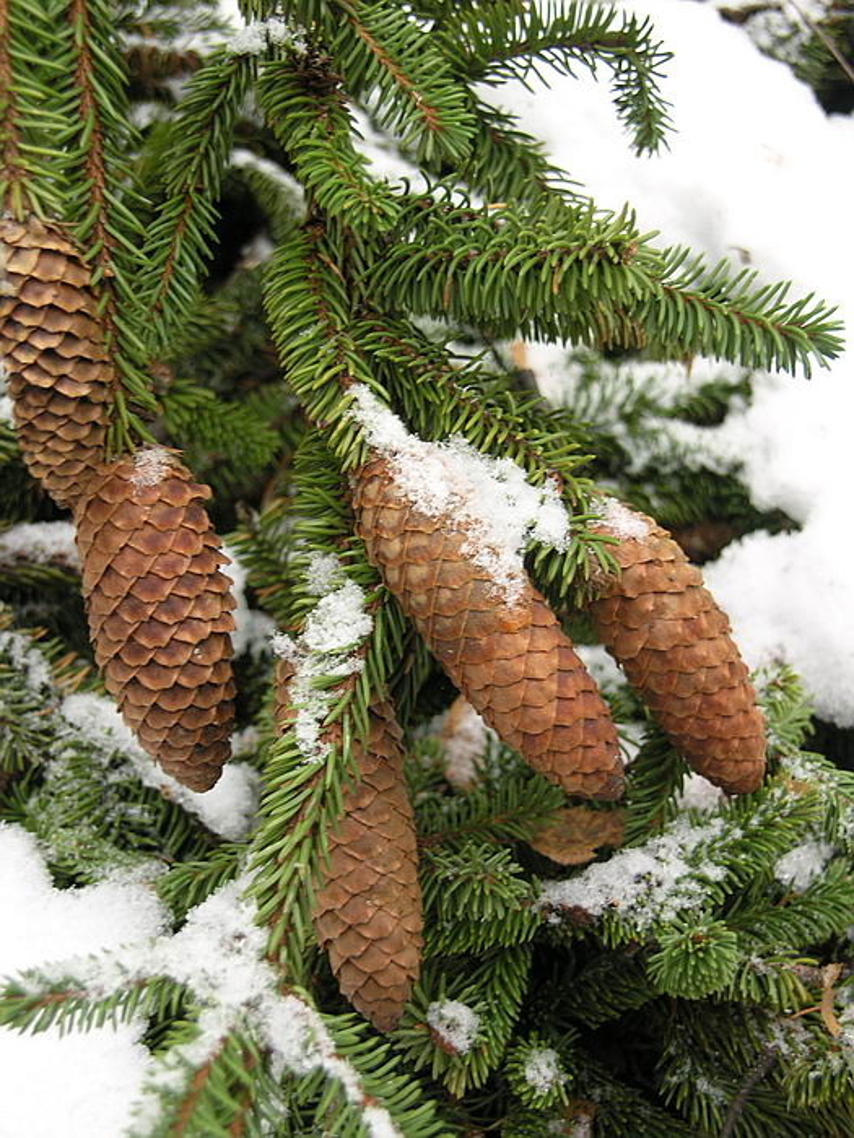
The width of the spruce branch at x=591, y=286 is 38 mm.
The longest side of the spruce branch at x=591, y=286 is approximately 137 mm.
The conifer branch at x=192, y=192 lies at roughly 433 mm from the camera.
